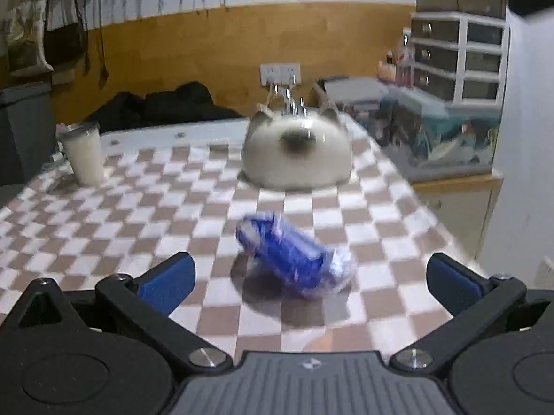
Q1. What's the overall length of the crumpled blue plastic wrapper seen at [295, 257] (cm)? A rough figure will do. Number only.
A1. 12

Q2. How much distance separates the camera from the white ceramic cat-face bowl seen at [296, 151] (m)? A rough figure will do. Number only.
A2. 0.51

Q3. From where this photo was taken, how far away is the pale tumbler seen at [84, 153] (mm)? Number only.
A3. 531

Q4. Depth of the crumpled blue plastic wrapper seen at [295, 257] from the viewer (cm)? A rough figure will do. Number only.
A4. 32

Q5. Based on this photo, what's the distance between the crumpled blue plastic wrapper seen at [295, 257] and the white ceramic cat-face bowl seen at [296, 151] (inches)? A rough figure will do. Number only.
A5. 9

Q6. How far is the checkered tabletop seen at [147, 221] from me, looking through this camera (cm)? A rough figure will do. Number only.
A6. 45

